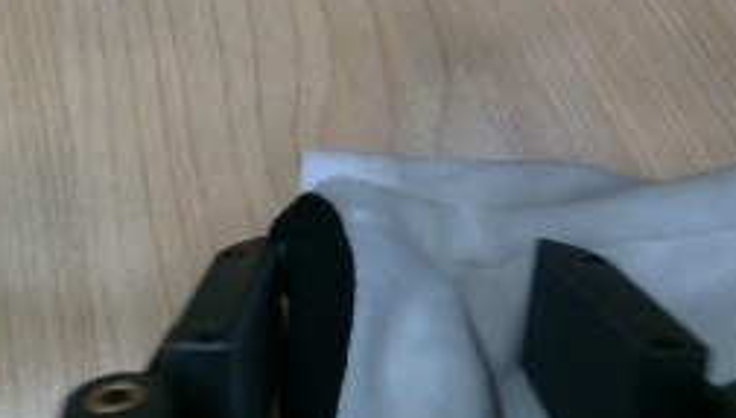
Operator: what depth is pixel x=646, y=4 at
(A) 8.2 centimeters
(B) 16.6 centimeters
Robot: B
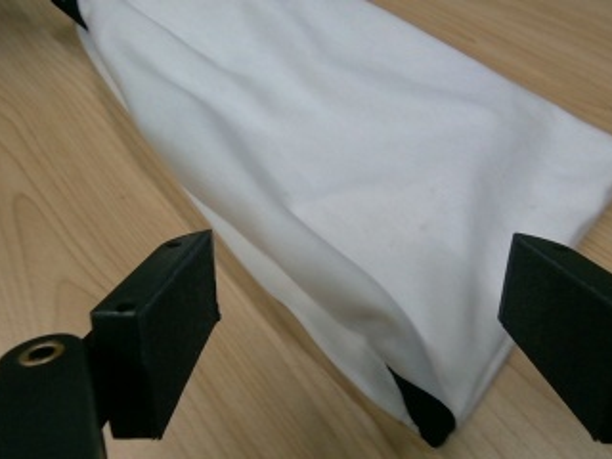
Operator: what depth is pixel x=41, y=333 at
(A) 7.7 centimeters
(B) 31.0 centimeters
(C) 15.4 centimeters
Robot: C
